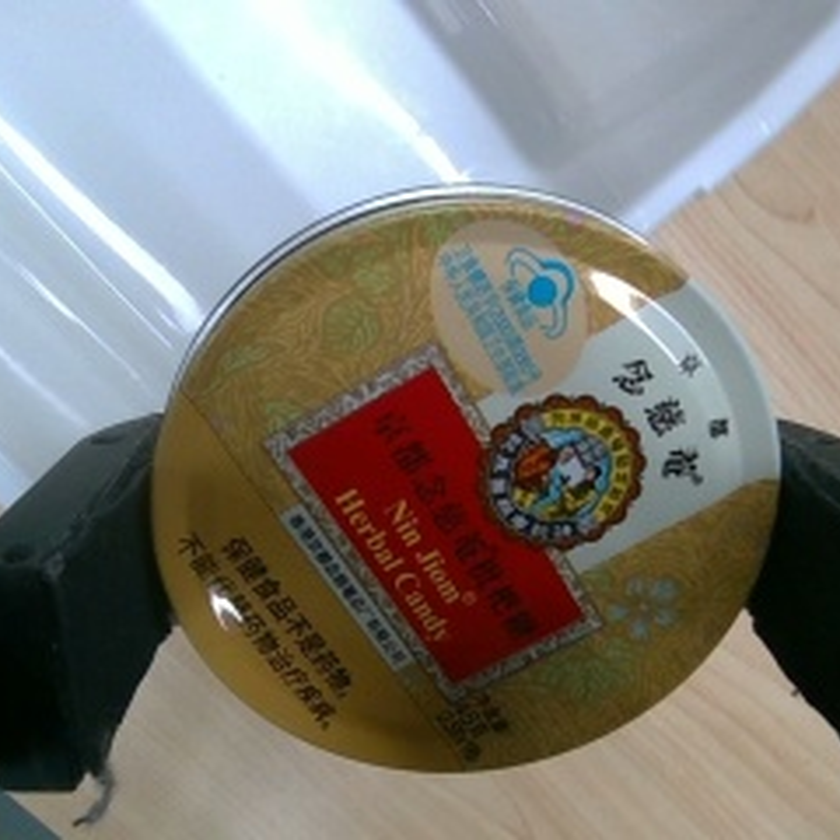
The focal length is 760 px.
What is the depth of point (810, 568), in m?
0.081
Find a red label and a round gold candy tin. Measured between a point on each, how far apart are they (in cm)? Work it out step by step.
Red label: pixel (390, 463), depth ≈ 7.9 cm
Round gold candy tin: pixel (467, 456), depth ≈ 7.9 cm
Offset across the image ≈ 0.8 cm
Depth offset = 7.9 − 7.9 = 0.0 cm
Distance = √(offset across the image² + depth offset²) = √(0.8² + 0.0²) = 0.8 cm
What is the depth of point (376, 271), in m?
0.074
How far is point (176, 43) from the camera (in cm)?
23.4
